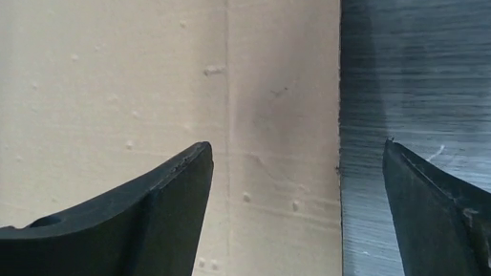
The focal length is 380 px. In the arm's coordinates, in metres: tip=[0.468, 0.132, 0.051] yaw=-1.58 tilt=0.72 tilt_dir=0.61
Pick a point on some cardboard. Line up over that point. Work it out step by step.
Cardboard: pixel (165, 26)
Where the gripper would land: (299, 143)
Offset right in the image ≈ -0.088 m
Offset up in the image ≈ 0.042 m
Image right, in the arm's axes = (cos(yaw), sin(yaw)) = (cos(-1.58), sin(-1.58)) = (-0.009, -1.000)
Image up, in the arm's axes = (-sin(yaw), cos(yaw)) = (1.000, -0.009)
Move = offset right * image right + offset up * image up = -0.088 * (-0.009, -1.000) + 0.042 * (1.000, -0.009) = (0.043, 0.088) m
Goal = tip + move = (0.468, 0.132) + (0.043, 0.088) = (0.511, 0.220) m
Length of the move = sqrt(0.043^2 + 0.088^2) = 0.098 m
Lined up to begin with (within 0.02 m)? 0.098 >= 0.02, so no
